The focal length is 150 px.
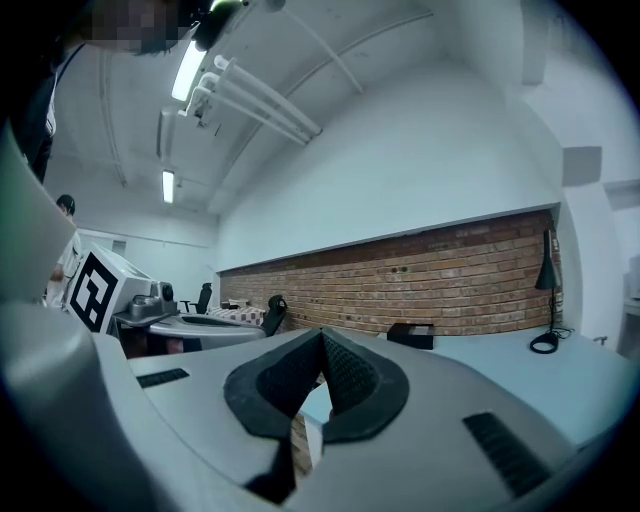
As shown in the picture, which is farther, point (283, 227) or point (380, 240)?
point (283, 227)

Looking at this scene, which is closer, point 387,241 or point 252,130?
point 387,241

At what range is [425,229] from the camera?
80.3 centimetres

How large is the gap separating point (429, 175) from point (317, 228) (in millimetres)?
933

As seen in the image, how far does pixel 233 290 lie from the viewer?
9.509 ft

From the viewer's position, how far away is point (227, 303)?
6.559ft

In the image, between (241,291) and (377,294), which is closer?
(377,294)

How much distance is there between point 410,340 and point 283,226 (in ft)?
5.063

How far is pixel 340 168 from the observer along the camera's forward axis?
121.1 cm

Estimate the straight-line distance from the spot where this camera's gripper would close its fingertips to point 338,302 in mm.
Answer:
1195

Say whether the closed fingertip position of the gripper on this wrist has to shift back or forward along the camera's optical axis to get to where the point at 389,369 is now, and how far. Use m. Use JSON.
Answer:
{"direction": "back", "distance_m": 0.053}

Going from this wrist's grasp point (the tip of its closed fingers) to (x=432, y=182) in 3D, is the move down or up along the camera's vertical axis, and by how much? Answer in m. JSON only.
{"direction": "up", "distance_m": 0.489}

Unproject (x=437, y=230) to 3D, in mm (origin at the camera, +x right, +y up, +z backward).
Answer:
(731, 154, -822)

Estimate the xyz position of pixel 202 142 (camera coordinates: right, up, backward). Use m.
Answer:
(-1.495, 1.391, -1.305)

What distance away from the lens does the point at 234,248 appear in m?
2.659

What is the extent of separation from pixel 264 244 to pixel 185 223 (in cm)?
322.1

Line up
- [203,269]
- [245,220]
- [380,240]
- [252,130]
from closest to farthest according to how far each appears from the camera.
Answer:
[380,240], [252,130], [245,220], [203,269]

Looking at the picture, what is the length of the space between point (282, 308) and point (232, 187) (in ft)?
9.323

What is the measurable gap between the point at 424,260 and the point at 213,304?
4.726 metres

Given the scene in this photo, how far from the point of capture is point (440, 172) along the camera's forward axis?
2.325ft

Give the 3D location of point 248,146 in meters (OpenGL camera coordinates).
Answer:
(-1.134, 1.645, -1.863)

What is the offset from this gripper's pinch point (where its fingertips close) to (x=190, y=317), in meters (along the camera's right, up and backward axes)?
(-0.139, -0.016, -0.020)

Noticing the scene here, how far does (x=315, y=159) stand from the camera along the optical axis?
1.441 m

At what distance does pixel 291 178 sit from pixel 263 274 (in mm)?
1364

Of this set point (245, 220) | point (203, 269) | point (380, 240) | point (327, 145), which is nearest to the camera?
point (380, 240)

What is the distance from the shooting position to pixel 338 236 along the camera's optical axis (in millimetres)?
1154

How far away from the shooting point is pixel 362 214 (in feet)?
3.411
